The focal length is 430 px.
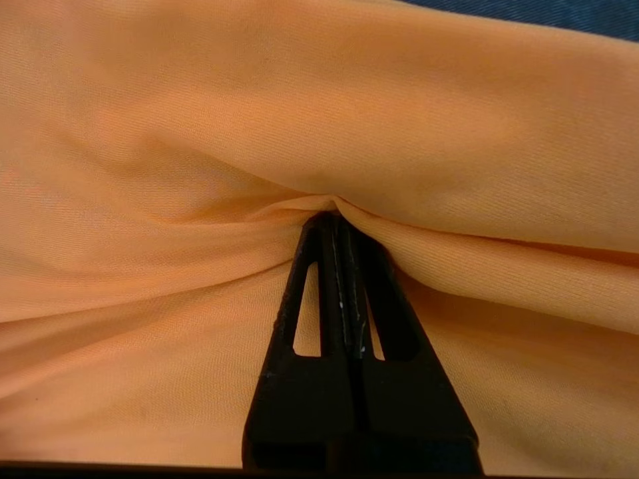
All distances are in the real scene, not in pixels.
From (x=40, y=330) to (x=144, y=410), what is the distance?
0.155ft

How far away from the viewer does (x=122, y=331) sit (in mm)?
139

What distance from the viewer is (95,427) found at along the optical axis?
142 millimetres

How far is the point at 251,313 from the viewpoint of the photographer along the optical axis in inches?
5.09

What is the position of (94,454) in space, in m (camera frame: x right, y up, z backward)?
(-0.078, -0.075, -0.143)

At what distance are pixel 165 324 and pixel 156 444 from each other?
0.041 metres

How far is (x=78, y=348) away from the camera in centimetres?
14.2

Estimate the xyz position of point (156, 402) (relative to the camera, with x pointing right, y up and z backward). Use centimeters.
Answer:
(-5.4, -5.4, -13.7)

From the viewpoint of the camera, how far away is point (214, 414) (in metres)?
0.133

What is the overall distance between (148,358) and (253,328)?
3.8 cm

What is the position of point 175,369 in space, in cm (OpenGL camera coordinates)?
(-4.7, -4.2, -13.5)

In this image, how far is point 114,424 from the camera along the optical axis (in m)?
0.140

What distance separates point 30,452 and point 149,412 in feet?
0.178

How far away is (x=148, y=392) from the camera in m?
0.137

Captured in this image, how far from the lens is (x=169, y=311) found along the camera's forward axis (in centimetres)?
13.5

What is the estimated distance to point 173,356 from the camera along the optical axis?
0.135 meters
